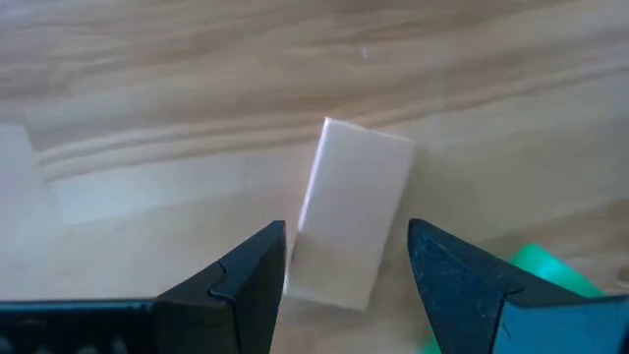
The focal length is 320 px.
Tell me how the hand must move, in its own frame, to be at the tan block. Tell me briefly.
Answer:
That's 1 mm left, 6 mm up and 1 mm forward.
